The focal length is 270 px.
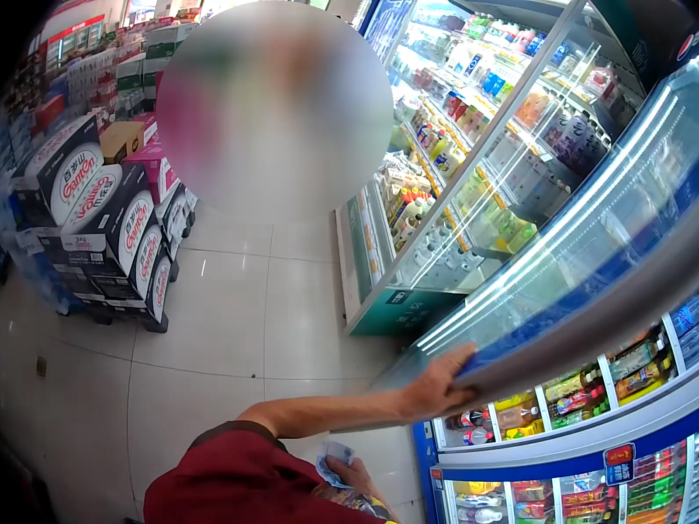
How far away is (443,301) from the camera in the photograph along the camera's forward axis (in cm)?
123.3

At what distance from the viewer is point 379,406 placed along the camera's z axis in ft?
1.154

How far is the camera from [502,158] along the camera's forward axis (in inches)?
32.97

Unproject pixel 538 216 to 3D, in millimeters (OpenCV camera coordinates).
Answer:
(724, -185, 834)

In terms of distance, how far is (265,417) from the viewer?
0.327 metres

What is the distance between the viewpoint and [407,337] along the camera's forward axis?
1.452 meters

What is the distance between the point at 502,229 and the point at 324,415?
87.3 centimetres

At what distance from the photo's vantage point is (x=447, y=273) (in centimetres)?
109.7

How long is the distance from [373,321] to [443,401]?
955 millimetres

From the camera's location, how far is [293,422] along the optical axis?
0.338m

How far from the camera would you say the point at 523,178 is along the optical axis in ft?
2.474

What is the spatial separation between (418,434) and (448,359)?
1.093 m

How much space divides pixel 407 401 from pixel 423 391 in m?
0.029

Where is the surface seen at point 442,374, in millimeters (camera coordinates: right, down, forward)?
(132, 163, 345)

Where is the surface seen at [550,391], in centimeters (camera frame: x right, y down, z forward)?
(70.2, 45.7, 66.2)

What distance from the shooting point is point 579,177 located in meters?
0.651
